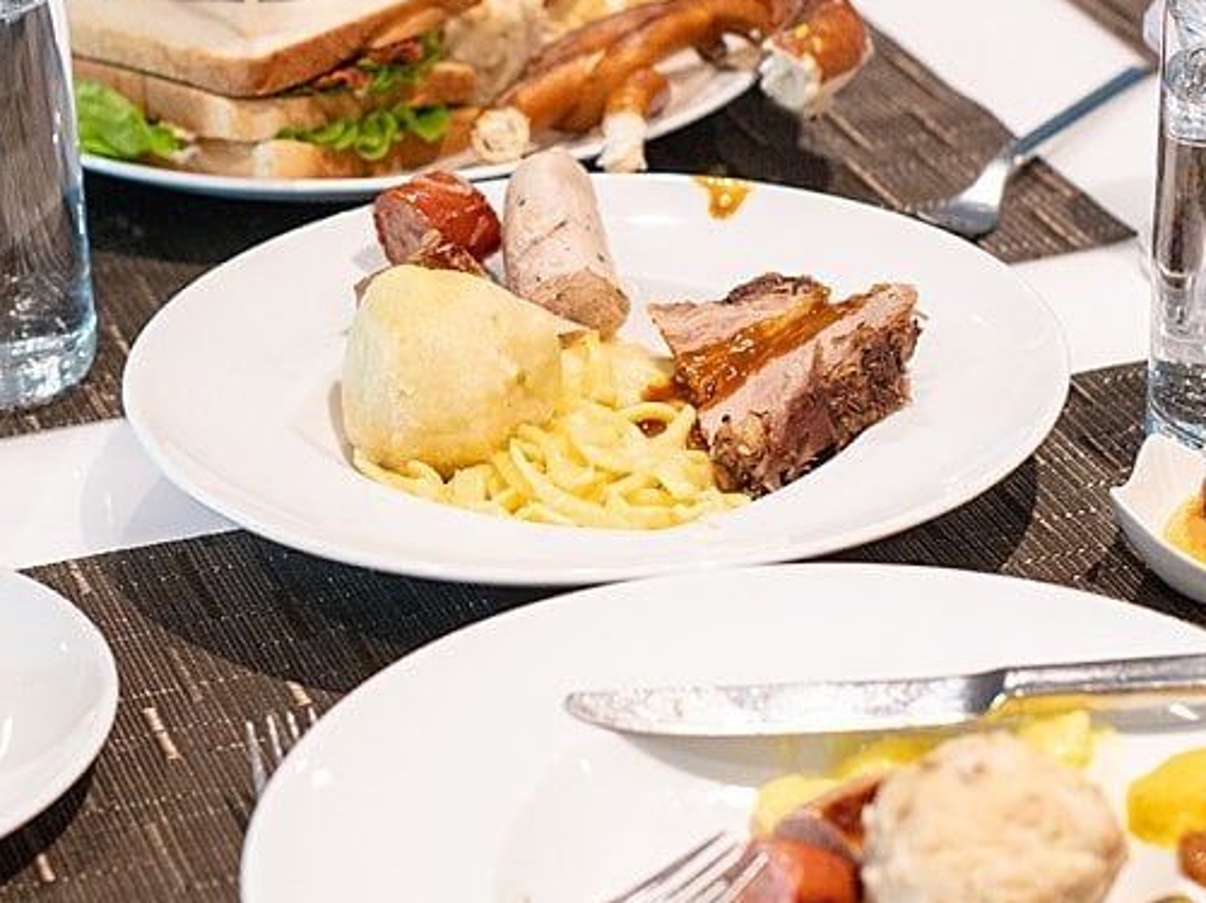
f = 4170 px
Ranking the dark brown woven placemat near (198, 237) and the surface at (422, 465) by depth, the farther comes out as the dark brown woven placemat near (198, 237).
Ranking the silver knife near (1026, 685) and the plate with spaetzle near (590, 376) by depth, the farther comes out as the plate with spaetzle.
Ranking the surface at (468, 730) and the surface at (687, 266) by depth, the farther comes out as the surface at (687, 266).
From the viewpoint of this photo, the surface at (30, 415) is 1226 millimeters away.
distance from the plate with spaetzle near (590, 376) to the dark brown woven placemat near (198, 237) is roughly 204 millimeters
